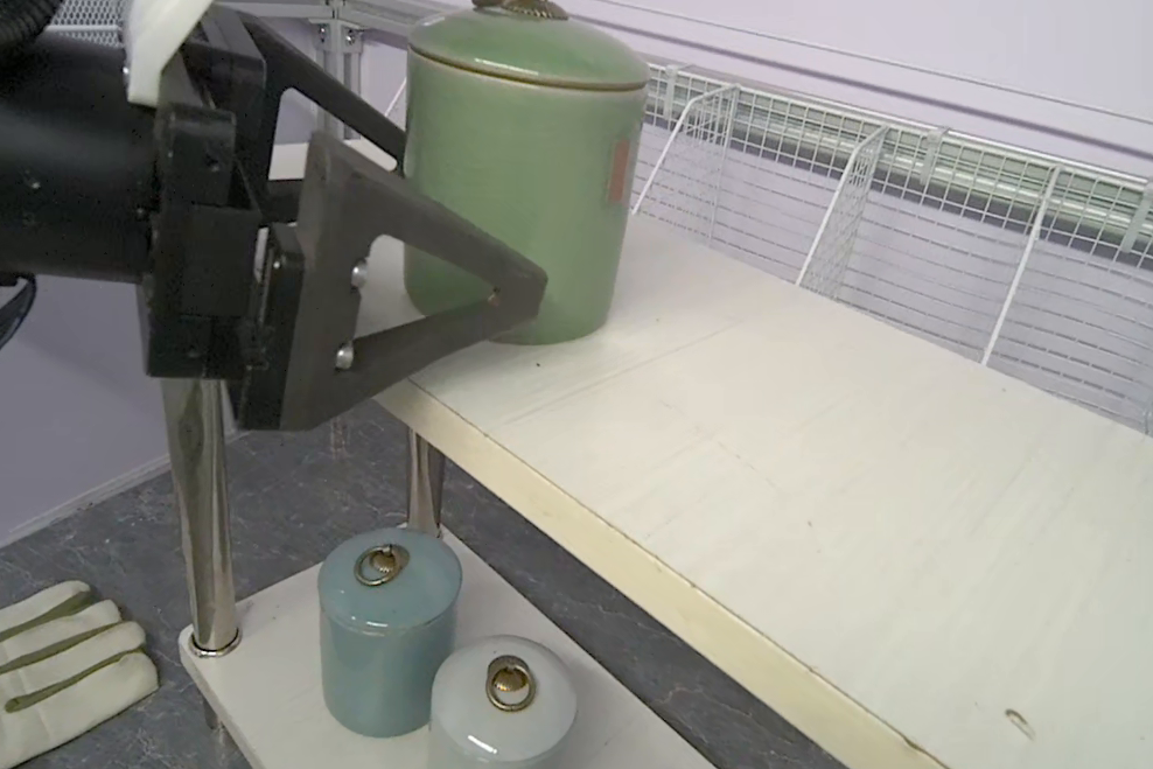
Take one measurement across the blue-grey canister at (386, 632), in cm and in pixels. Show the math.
Actual size ≈ 7.2 cm
Opposite edges: (320, 632), (454, 632)
Apparent size = 454 − 320 = 134 px
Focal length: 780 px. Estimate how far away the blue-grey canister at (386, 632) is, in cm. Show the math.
Distance from the camera = focal length × actual size ÷ apparent size = 780 × 7.2 ÷ 134 = 41.9 cm
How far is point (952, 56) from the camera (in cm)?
49.2
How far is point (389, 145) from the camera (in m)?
0.26
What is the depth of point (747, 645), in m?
0.17
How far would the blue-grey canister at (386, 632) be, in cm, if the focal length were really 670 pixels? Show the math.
Distance from the camera = focal length × actual size ÷ apparent size = 670 × 7.2 ÷ 134 = 36.0 cm
